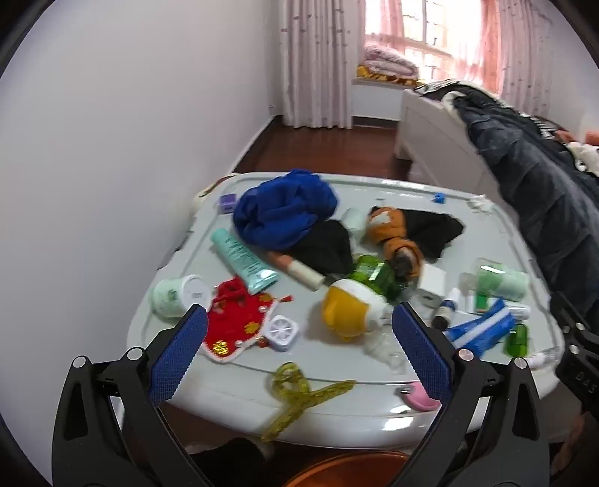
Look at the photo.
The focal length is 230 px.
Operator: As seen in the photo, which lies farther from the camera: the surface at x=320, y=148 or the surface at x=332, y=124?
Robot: The surface at x=332, y=124 is the farther one.
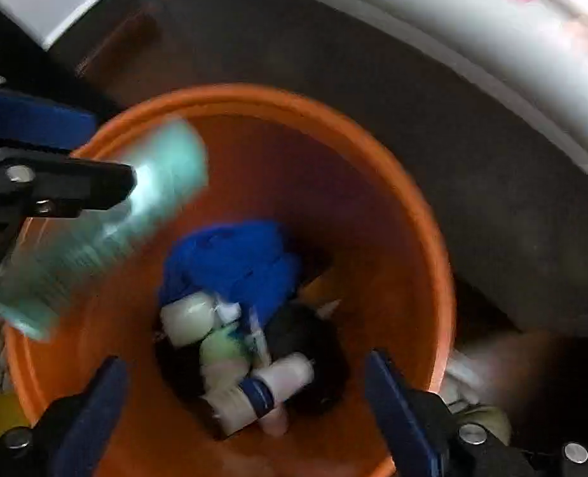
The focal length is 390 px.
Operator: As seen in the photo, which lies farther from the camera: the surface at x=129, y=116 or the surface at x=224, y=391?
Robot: The surface at x=224, y=391 is the farther one.
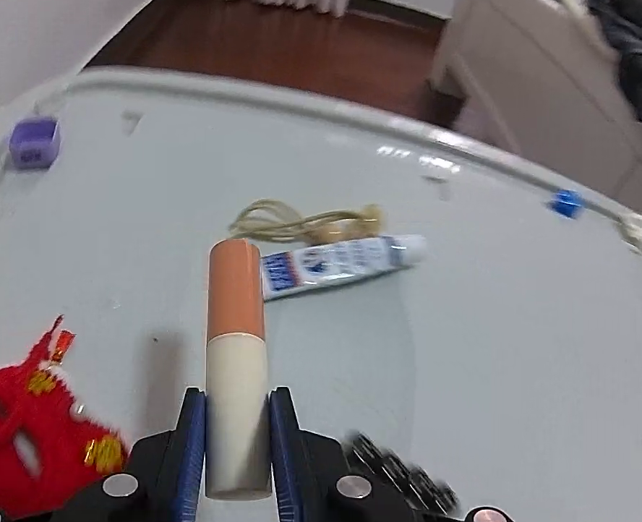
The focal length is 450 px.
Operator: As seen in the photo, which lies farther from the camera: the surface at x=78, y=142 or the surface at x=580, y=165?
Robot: The surface at x=580, y=165 is the farther one.
